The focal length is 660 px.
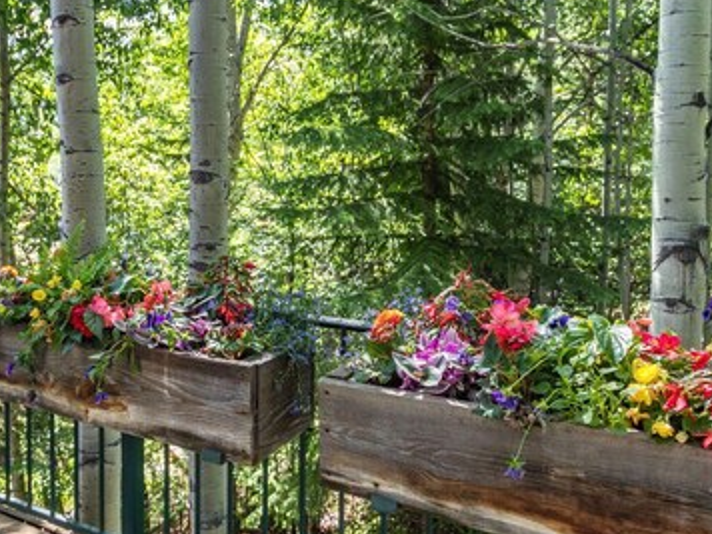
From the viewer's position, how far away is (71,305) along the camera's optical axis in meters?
1.78

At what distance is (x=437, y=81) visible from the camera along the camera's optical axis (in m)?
4.87

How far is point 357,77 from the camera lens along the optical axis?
5166mm

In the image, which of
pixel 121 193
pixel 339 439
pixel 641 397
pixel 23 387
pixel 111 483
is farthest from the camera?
pixel 121 193

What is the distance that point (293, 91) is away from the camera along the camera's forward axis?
8.70 m

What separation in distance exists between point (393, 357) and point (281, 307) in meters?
0.39

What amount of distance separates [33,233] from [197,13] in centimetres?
387

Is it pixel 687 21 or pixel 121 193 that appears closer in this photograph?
pixel 687 21

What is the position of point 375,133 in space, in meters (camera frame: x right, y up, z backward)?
(0.12, 0.92, -4.46)

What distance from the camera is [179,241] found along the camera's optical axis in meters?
7.32

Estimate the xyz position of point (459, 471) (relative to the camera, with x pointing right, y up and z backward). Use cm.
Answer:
(20, -41, -142)

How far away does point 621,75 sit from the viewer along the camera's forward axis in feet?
21.9

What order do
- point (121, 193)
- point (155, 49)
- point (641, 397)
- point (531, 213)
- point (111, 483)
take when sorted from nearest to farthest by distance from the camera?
point (641, 397), point (111, 483), point (531, 213), point (155, 49), point (121, 193)

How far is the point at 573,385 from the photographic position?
4.42 ft

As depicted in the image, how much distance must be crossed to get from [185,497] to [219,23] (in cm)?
663

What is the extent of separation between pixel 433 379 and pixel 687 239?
131cm

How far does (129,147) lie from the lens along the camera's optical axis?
8147 millimetres

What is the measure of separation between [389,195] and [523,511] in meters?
3.85

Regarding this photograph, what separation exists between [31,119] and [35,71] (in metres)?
0.40

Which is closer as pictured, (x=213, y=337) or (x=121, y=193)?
(x=213, y=337)

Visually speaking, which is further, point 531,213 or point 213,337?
point 531,213

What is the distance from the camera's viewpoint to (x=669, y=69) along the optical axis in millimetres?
2218

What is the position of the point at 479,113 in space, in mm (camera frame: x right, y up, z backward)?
(807, 1039, -4465)
